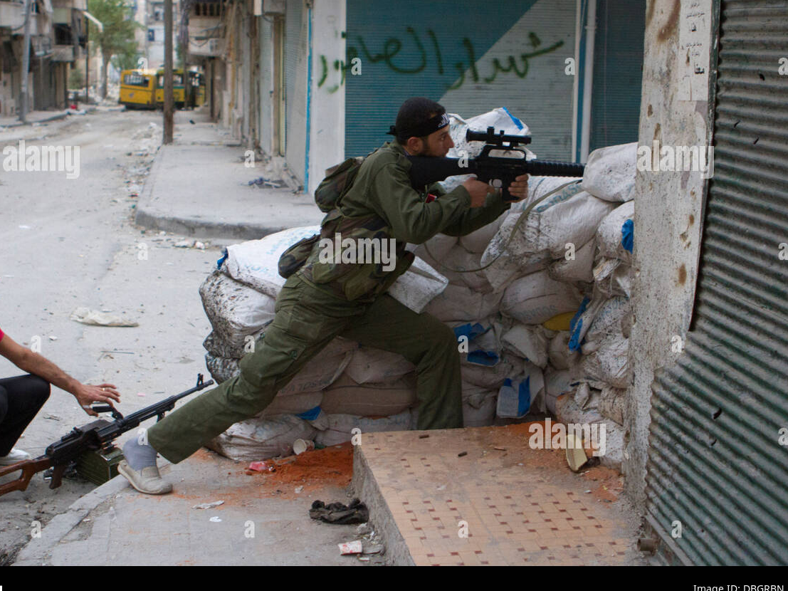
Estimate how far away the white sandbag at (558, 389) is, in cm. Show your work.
Opposite edges: (556, 370), (554, 414)
True span ≈ 19.0 cm
Span in the image = √((556 - 554)² + (414 - 370)²) = 44 px
Focal length ≈ 940 px
Depth = focal length × true span / span in the image = 940 × 19.0 / 44 = 405.9 cm
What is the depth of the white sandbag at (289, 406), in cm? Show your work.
Opposite edges: (259, 413), (319, 405)
True span ≈ 26.0 cm
Span in the image = √((319 - 259)² + (413 - 405)²) = 61 px
Depth = focal length × true span / span in the image = 940 × 26.0 / 61 = 400.7 cm
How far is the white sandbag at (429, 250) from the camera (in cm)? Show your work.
Opposite edges: (414, 253), (457, 238)
True span ≈ 19.9 cm
Span in the image = √((457 - 414)² + (253 - 238)²) = 46 px
Depth = focal length × true span / span in the image = 940 × 19.9 / 46 = 406.7 cm
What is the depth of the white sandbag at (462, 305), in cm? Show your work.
Opposite edges: (431, 300), (498, 311)
True span ≈ 29.3 cm
Span in the image = √((498 - 431)² + (311 - 300)²) = 68 px
Depth = focal length × true span / span in the image = 940 × 29.3 / 68 = 405.0 cm
